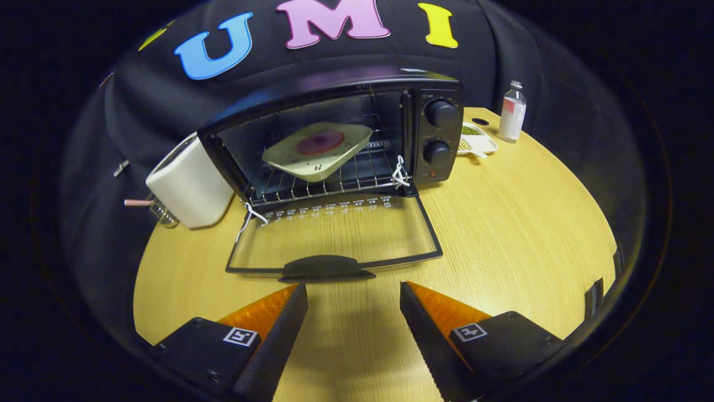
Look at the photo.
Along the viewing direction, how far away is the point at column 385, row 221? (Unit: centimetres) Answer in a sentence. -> The point at column 385, row 221 sits about 27.9 cm away.
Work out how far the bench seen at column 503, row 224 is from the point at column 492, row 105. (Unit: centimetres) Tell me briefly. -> Somewhere around 91.1 cm.
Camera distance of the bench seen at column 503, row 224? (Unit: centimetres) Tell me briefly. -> Around 23.7 cm.
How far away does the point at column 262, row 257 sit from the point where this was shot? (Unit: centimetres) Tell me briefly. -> 26.5 cm or so.
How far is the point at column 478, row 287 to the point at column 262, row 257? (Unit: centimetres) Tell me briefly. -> Somewhere around 30.1 cm.
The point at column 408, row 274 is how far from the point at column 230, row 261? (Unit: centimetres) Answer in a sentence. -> I get 25.8 cm.
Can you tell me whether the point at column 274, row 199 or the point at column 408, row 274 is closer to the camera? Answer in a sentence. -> The point at column 408, row 274 is nearer the lens.
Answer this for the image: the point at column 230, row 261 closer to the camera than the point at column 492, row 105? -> Yep
